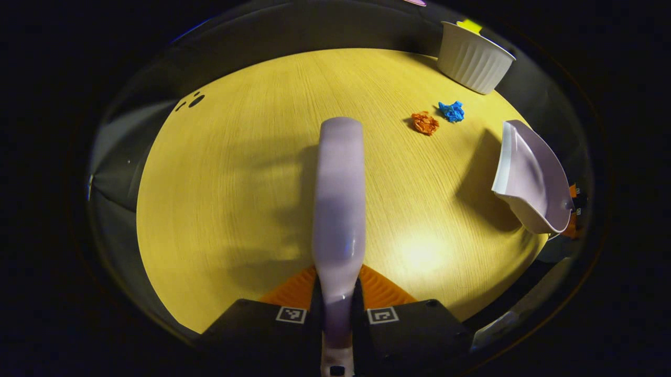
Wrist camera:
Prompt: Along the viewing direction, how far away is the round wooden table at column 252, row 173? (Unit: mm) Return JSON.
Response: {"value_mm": 177}

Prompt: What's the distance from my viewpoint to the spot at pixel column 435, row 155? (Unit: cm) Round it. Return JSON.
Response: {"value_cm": 18}

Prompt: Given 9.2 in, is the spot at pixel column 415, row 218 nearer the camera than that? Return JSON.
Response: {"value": true}

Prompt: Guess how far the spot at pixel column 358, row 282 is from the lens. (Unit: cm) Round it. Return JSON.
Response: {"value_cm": 10}

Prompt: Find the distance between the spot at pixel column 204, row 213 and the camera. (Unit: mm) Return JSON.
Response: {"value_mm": 165}

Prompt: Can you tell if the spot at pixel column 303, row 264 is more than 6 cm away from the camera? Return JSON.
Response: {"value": true}

